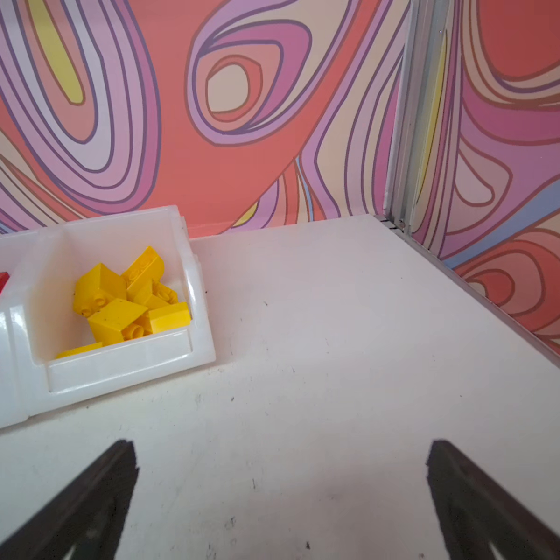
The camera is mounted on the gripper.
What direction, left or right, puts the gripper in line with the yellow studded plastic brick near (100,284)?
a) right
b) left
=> b) left
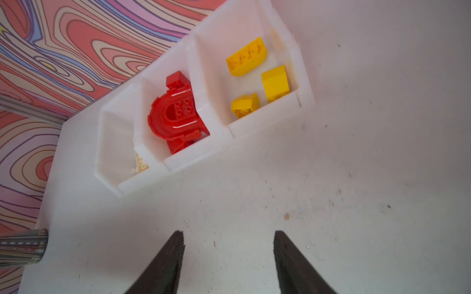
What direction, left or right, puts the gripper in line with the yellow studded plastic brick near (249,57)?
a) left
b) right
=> b) right
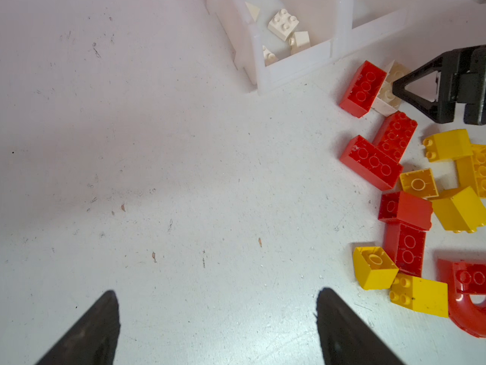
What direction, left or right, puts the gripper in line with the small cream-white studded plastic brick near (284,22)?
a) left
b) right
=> b) right
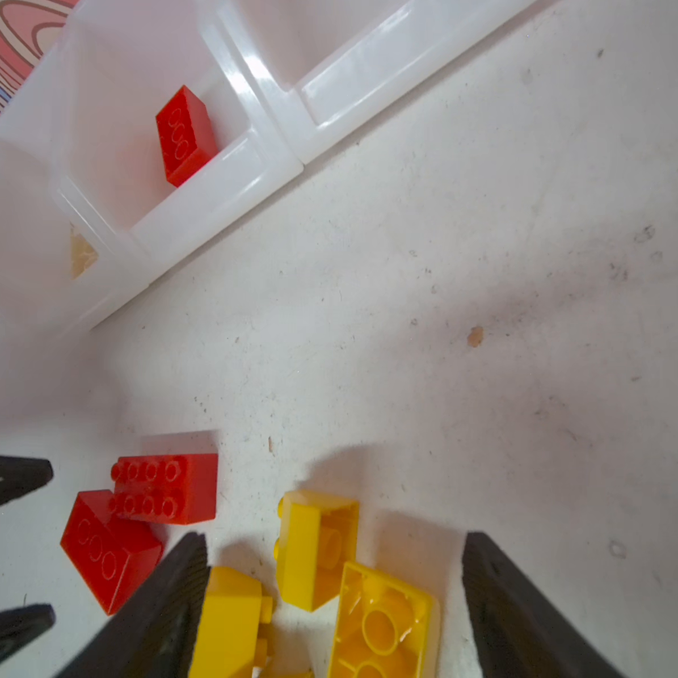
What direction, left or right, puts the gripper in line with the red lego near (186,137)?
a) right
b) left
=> b) left
